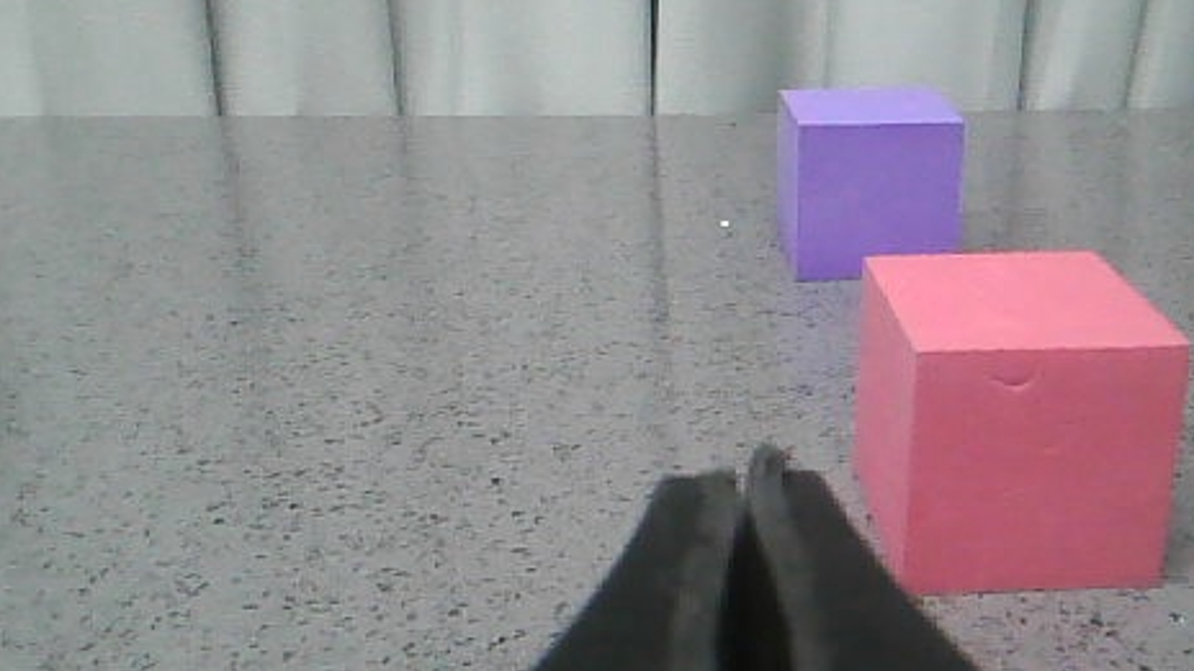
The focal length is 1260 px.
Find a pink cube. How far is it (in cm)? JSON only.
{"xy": [1025, 379], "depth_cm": 26.8}
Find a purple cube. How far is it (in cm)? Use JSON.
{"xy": [871, 160], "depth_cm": 45.5}
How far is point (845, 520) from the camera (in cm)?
10.7
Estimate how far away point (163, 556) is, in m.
0.30
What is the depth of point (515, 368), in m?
0.40
